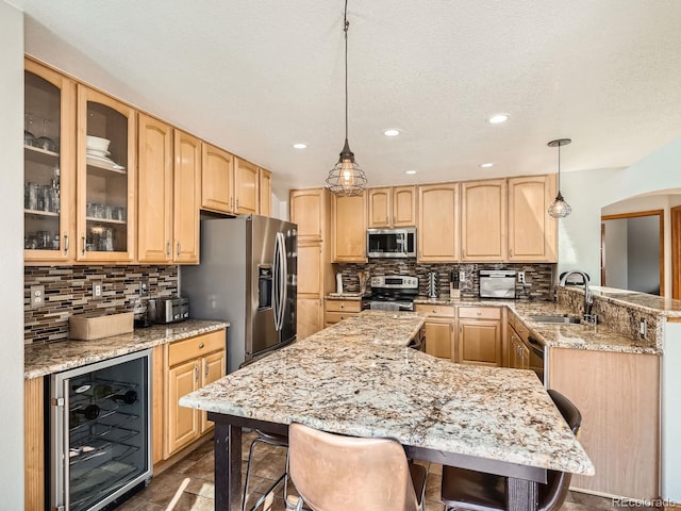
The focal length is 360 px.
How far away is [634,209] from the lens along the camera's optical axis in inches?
191

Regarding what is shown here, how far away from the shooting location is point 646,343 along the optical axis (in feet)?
6.70

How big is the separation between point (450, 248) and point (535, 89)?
258 cm

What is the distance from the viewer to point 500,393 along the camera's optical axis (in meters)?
1.32

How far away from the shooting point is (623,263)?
625 cm

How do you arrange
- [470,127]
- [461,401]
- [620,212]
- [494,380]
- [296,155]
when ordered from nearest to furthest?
[461,401]
[494,380]
[470,127]
[296,155]
[620,212]

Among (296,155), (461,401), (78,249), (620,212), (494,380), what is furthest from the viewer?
(620,212)

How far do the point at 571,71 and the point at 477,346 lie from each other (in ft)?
10.1

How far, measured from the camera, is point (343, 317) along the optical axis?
4621 millimetres

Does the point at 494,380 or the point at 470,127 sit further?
the point at 470,127

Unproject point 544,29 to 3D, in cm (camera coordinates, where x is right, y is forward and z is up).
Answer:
(86, 152, 96)

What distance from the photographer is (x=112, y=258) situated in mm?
2211

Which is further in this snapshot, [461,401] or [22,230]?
[22,230]

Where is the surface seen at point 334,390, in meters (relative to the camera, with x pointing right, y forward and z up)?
(-0.02, 1.32, -0.50)

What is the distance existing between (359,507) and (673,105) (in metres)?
2.94

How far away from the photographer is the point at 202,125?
2598 millimetres

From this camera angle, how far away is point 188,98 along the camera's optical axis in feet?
7.13

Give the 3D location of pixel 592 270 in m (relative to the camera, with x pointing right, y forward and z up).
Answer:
(2.76, 3.93, -0.17)

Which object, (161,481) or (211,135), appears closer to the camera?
(161,481)

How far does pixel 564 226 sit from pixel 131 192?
167 inches

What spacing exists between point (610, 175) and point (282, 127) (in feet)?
11.5

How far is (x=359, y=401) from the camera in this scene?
1.21 metres

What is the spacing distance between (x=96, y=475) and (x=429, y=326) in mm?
3386
